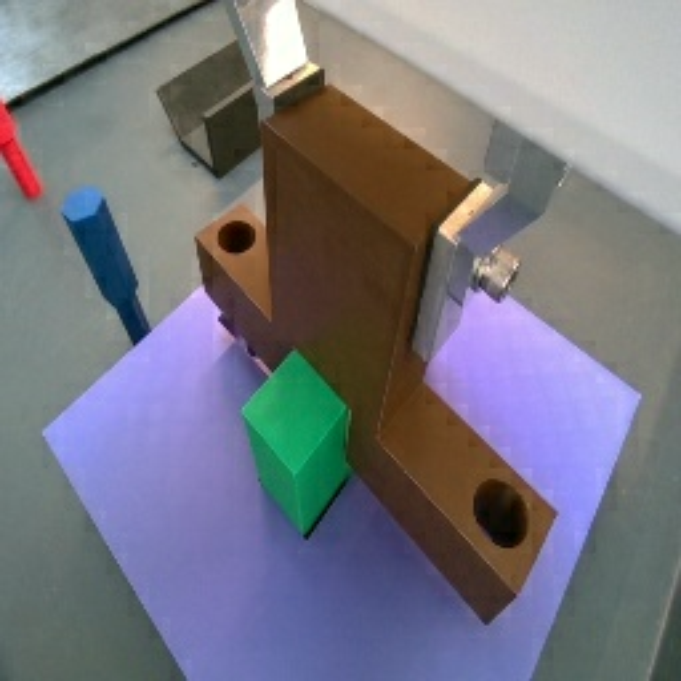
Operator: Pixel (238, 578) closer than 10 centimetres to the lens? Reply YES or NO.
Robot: NO
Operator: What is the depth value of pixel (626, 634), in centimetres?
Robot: 22 centimetres
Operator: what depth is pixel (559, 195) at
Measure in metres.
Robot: 0.38 metres
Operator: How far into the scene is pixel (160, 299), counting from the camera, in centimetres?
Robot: 33 centimetres
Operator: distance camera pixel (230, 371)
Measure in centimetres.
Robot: 23 centimetres
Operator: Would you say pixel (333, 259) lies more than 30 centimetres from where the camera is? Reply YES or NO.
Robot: NO
